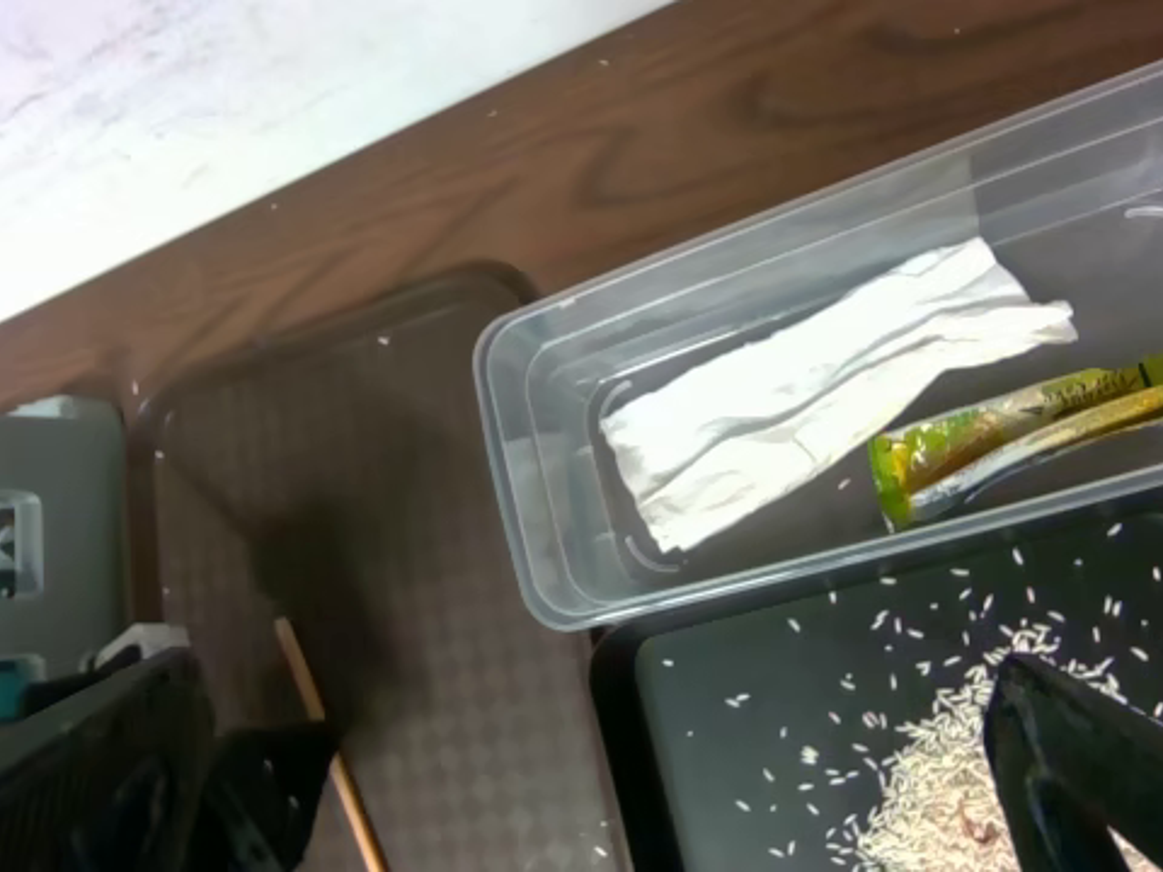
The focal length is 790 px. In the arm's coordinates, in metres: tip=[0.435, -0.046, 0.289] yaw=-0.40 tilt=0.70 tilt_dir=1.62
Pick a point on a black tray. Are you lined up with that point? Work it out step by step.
Black tray: at (696, 747)
Where the gripper would land, going straight down: (809, 620)
Gap right in the picture ≈ -0.055 m
Gap up in the picture ≈ -0.060 m
Picture right, in the arm's axes = (cos(yaw), sin(yaw)) = (cos(-0.40), sin(-0.40)) = (0.921, -0.389)
Picture up, in the arm's axes = (-sin(yaw), cos(yaw)) = (0.389, 0.921)
Move = gap right × picture right + gap up × picture up = -0.055 × (0.921, -0.389) + (-0.060) × (0.389, 0.921) = (-0.074, -0.034) m
New position = tip + move = (0.435, -0.046) + (-0.074, -0.034) = (0.361, -0.080) m
Length of the move = √((-0.074)² + (-0.034)²) = 0.081 m
Lined up (within 0.02 m)? 0.081 ≥ 0.02, so no
